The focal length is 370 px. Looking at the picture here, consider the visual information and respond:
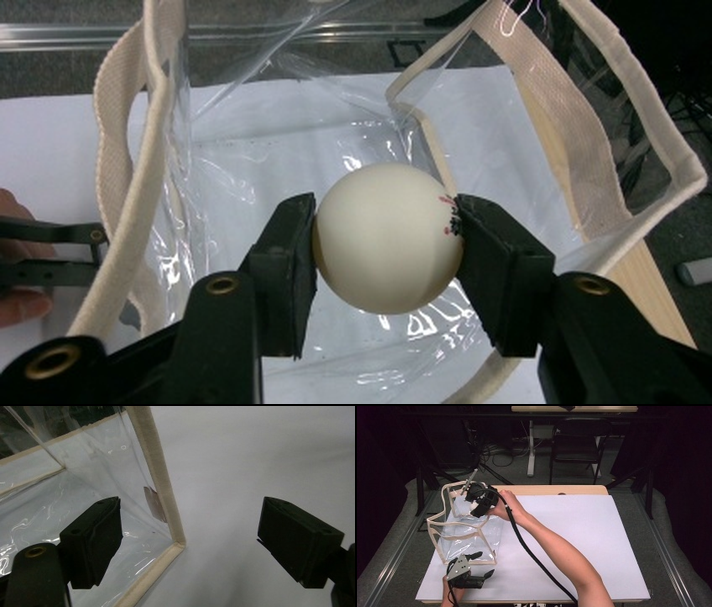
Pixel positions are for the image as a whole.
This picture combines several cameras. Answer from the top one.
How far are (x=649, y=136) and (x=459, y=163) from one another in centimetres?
19.9

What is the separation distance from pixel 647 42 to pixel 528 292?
156.3 centimetres

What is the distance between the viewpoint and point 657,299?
377 mm

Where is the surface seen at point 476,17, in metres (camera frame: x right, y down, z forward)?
(0.086, -0.131, 0.260)

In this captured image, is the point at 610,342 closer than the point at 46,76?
Yes

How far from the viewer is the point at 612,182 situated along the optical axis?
18.8cm

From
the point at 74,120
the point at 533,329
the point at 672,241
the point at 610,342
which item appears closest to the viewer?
the point at 610,342

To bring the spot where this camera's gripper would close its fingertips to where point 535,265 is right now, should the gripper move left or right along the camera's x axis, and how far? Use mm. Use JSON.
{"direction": "right", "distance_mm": 26}

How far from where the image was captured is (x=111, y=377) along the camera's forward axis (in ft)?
0.193

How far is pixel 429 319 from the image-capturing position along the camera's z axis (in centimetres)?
30.8

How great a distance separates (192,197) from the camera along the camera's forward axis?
1.013 feet

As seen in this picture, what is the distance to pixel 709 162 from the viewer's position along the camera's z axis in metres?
1.281

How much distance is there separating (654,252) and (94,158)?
1.434 meters

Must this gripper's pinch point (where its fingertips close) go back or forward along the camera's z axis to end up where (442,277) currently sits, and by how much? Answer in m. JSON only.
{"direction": "back", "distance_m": 0.025}

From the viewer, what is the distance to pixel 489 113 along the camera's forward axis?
1.302 ft

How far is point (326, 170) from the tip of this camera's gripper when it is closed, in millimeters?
232

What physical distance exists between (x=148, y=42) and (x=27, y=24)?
1372 millimetres

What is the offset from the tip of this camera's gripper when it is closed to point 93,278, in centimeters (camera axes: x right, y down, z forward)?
(-14.6, 3.4, 7.7)

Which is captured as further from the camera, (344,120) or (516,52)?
(344,120)

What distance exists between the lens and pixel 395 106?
1.103 ft

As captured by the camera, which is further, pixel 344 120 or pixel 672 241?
pixel 672 241

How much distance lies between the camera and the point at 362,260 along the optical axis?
0.275ft

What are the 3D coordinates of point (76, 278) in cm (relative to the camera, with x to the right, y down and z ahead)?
(-14.5, 4.0, 18.8)

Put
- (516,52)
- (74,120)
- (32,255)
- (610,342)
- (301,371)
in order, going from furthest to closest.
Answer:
(74,120) → (301,371) → (516,52) → (32,255) → (610,342)

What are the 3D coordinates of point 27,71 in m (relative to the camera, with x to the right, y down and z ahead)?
(-0.910, -0.360, 1.009)

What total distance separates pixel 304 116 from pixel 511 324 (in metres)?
0.308

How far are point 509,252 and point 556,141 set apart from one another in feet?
1.323
